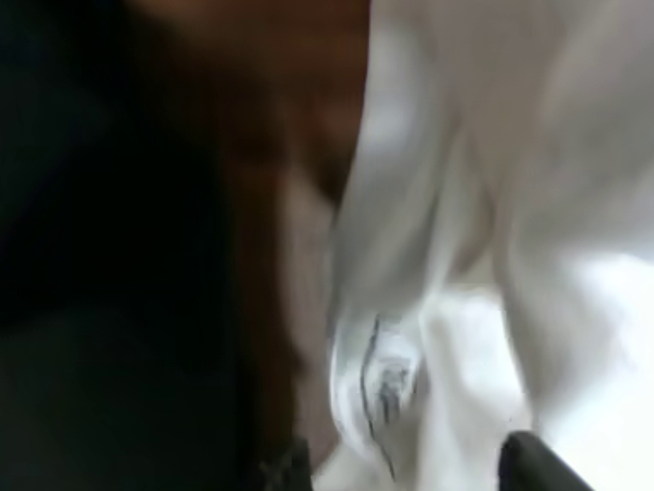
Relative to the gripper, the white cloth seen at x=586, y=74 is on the right.
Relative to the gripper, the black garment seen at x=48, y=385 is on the left.
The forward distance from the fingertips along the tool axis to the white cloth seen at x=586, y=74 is 3.4cm.
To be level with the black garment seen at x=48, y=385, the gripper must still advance 1.5cm.
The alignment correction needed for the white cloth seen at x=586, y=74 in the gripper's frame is 3.4cm right and 5.9cm up.
